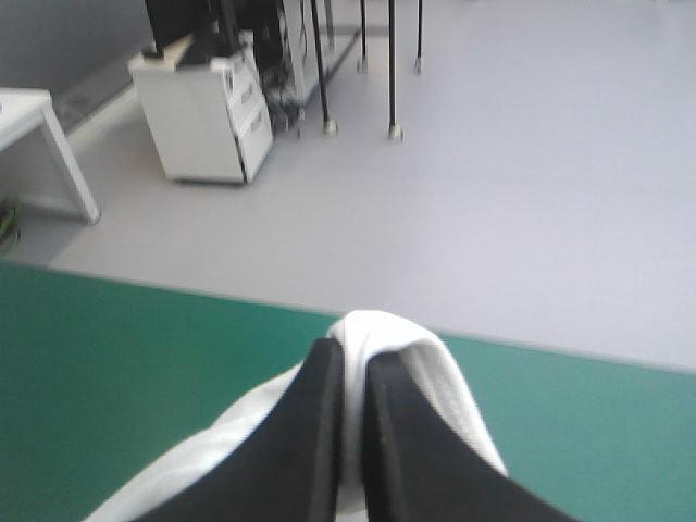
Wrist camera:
Estimate depth: the spot at pixel (214, 244). A rough figure will do. Reply in plain English.
About 2.1 metres.

Is it the case that the spot at pixel (616, 89) lies farther from the camera than the spot at pixel (234, 245)? Reply YES or NO.
YES

From the camera, how far is the spot at pixel (637, 327)? A rough figure will do. Reply in plain English.
1.7 metres, roughly.

What is the range offset of the spot at pixel (604, 51) behind the spot at pixel (143, 169)? A rough figure will do. Reply in plain English.
About 0.7 metres.

From where this photo was taken, how far away is the spot at pixel (57, 250)? A rough figure will do. Reply in plain English.
I'd estimate 2.2 metres.

